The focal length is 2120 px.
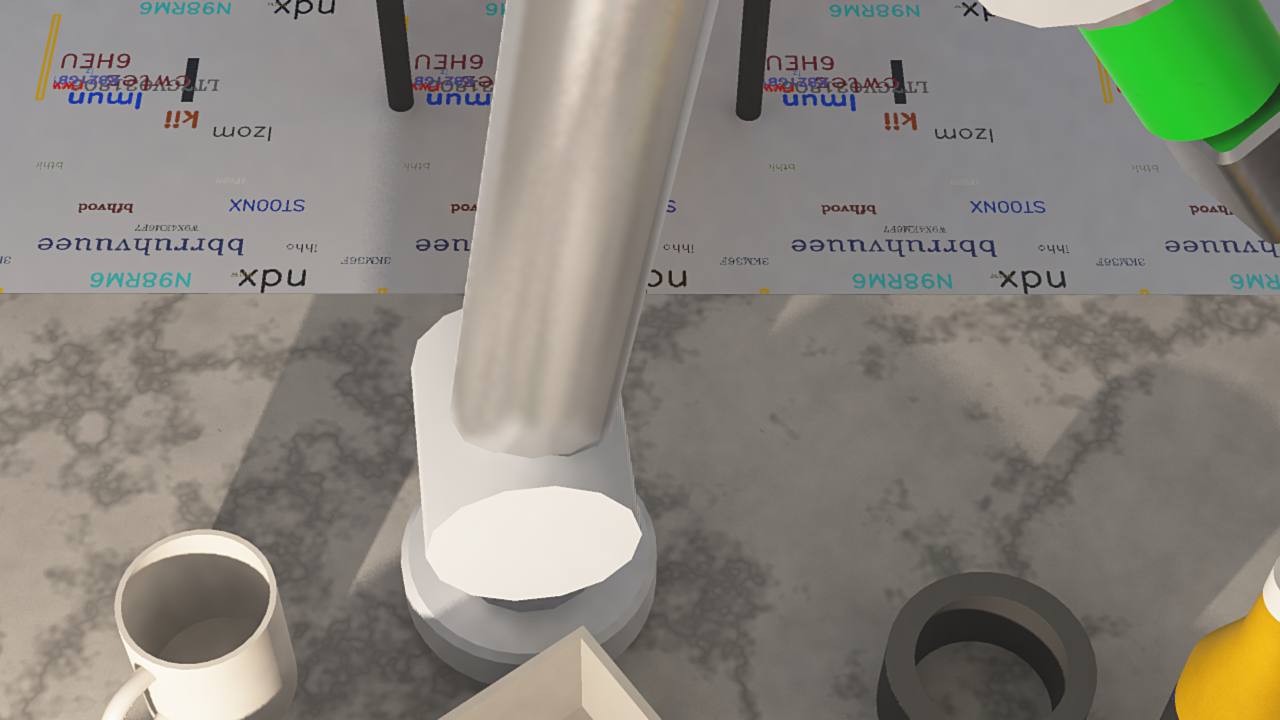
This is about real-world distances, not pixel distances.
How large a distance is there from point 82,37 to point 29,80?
0.082m

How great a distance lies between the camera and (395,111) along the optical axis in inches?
91.15

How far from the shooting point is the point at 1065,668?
1.054m

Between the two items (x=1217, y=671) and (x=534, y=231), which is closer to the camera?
(x=534, y=231)

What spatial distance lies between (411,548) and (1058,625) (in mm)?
331

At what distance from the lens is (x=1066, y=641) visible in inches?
41.52

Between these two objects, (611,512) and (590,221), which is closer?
(590,221)

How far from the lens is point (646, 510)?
1.116 m

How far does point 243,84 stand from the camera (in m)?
2.336

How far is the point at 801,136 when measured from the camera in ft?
7.551

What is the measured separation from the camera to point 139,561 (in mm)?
1031

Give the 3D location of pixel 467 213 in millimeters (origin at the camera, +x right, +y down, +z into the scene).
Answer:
(-181, -154, 2232)

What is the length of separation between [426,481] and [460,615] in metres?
0.108

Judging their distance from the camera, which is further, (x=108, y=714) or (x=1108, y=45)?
(x=108, y=714)

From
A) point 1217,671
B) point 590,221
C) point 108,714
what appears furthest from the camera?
point 108,714

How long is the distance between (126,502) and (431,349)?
0.773 feet

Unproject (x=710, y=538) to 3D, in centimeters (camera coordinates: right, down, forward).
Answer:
(3.8, 9.6, 114.3)

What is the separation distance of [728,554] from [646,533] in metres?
0.057

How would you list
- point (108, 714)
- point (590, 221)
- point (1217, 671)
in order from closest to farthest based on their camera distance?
1. point (590, 221)
2. point (1217, 671)
3. point (108, 714)

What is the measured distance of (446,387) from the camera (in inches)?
39.35

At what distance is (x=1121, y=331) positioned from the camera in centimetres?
122.9

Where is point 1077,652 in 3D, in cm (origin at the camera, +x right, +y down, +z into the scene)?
(21.7, 14.5, 105.1)

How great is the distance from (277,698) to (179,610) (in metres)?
0.073
